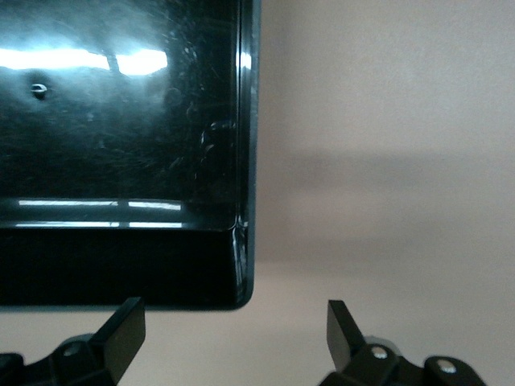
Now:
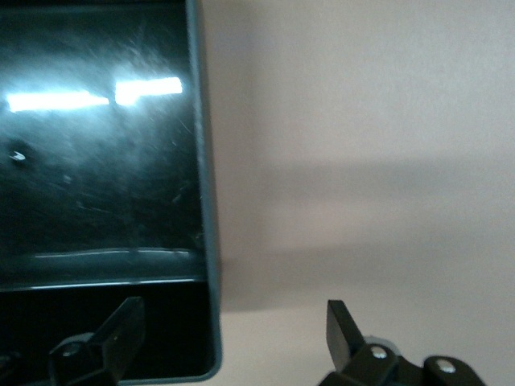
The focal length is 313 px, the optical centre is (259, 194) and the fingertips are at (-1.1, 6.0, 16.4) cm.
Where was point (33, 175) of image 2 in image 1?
[54, 109]
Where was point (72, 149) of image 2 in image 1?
[97, 85]
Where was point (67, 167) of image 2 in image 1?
[90, 104]
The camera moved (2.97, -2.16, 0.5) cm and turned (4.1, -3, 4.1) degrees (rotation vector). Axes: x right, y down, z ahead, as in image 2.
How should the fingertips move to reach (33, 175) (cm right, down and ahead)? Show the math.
In image 1: (54, 109)
Lens distortion: small
Without the rotation = (54, 109) rotated by (-4.1, 3, -4.1) degrees = (75, 148)
Disparity in x = 75 - 33 = 42 px
Pixels from centre = 75 - 259 = -184 px
Depth = (focal length × move right - pixels from centre × move ahead) / disparity = (313 × 2.97 - (-184) × 0.5) / 42 = (929.61 - (-92)) / 42 = 1021.61 / 42 = 24.3 cm
Right of the camera ≈ -17.8 cm
Down from the camera ≈ -1.5 cm
From the fingertips = (right, down, depth) - fingertips = (-17.8, -1.5, 24.3) - (-1.1, 6.0, 16.4) = (-16.7, -7.5, 7.9) cm
Between the fingers? no
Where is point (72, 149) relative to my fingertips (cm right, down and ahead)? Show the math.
In image 1: (97, 85)
Lens distortion: small
Without the rotation = (97, 85) rotated by (-4.1, 3, -4.1) degrees = (114, 123)
Disparity in x = 114 - 72 = 42 px
Pixels from centre = 114 - 259 = -145 px
Depth = (focal length × move right - pixels from centre × move ahead) / disparity = (313 × 2.97 - (-145) × 0.5) / 42 = (929.61 - (-72.5)) / 42 = 1002.11 / 42 = 23.9 cm
Right of the camera ≈ -14.5 cm
Down from the camera ≈ -3.5 cm
From the fingertips = (right, down, depth) - fingertips = (-14.5, -3.5, 23.9) - (-1.1, 6.0, 16.4) = (-13.4, -9.5, 7.5) cm
Between the fingers? no
